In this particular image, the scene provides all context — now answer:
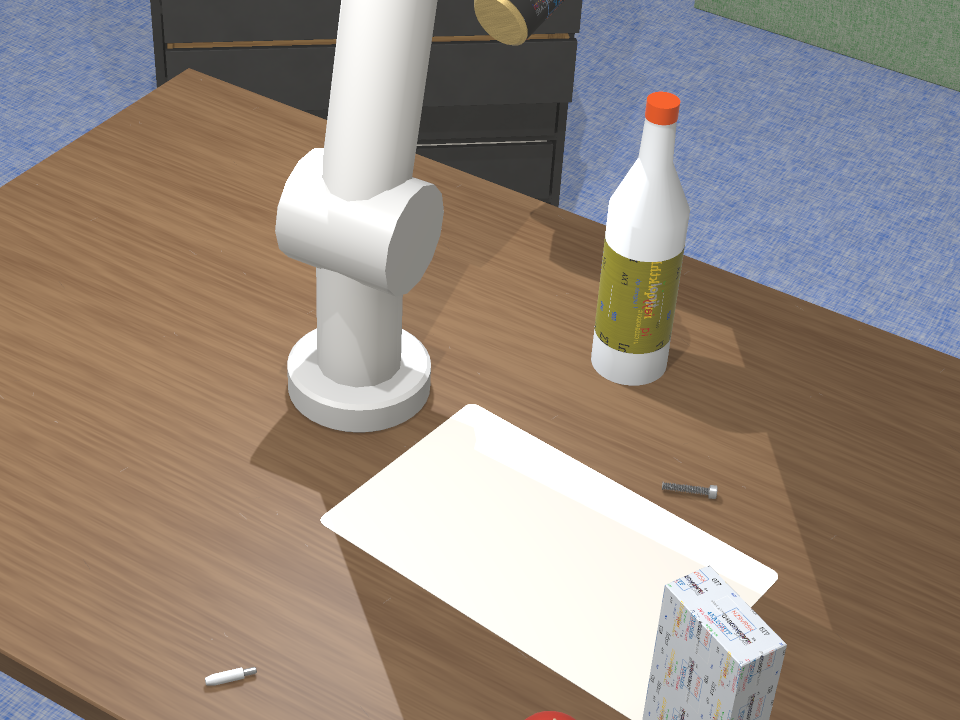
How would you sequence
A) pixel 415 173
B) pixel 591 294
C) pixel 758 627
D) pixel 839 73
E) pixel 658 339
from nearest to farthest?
pixel 758 627, pixel 658 339, pixel 591 294, pixel 415 173, pixel 839 73

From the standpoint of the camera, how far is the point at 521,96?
3052 millimetres

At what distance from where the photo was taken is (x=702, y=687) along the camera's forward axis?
1252 mm

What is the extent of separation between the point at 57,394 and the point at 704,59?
2744 mm

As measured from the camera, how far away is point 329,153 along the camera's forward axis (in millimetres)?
1512

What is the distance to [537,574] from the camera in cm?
150.3

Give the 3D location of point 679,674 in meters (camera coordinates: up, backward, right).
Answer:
(-0.231, -1.275, 0.147)

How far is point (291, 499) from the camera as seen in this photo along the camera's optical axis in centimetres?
156.2

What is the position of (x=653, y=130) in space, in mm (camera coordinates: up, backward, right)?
(206, -1557, 156)

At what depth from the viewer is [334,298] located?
1.576 metres

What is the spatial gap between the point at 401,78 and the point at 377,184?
0.320 feet

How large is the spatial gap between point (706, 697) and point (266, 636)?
386mm

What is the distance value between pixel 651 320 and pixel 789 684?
0.398 meters

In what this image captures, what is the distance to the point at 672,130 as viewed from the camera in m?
1.559

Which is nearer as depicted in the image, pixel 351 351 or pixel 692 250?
pixel 351 351

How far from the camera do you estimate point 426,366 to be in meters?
1.663

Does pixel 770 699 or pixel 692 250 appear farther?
pixel 692 250
